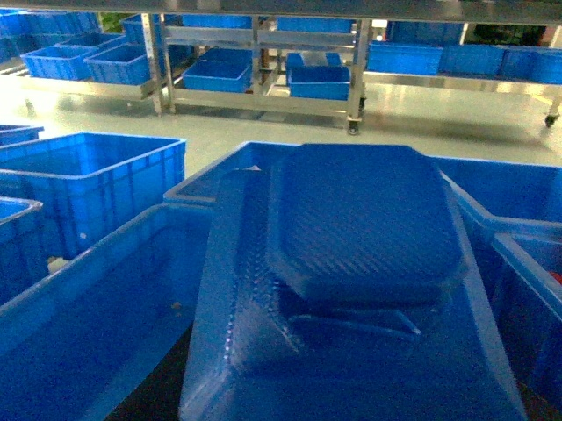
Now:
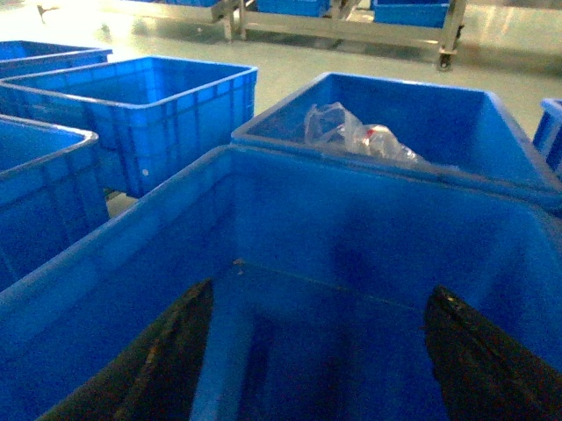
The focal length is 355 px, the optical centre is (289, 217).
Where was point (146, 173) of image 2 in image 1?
[83, 236]
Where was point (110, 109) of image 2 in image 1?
[49, 180]
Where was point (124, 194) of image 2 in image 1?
[61, 258]
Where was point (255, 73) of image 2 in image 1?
[184, 144]
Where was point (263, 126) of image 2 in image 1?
[192, 187]
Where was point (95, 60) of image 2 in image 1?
[26, 136]
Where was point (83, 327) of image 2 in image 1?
[43, 354]
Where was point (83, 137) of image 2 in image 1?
[28, 205]
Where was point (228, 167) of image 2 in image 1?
[163, 222]
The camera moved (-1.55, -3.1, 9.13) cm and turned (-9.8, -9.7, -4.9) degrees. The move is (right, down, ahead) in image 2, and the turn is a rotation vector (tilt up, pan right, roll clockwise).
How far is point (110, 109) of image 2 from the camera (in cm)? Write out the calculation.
Match in image 1: (49, 180)
Lens distortion: small
Without the rotation = (49, 180) rotated by (9.8, 9.7, 4.9) degrees = (128, 106)
Shift in x = 128 − 110 = 18 px
Pixels from centre = 128 − 289 = -161 px
Depth = (focal length × move right − pixels from centre × move ahead) / shift = (355 × (-1.55) − (-161) × 9.13) / 18 = (-550.25 − (-1469.93)) / 18 = 919.68 / 18 = 51.1 cm
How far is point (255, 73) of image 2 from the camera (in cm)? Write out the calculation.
Match in image 1: (184, 144)
Lens distortion: small
Without the rotation = (184, 144) rotated by (9.8, 9.7, 4.9) degrees = (252, 75)
Shift in x = 252 − 255 = -3 px, too small to triangulate
Depth by eye ≈ 82.5 cm
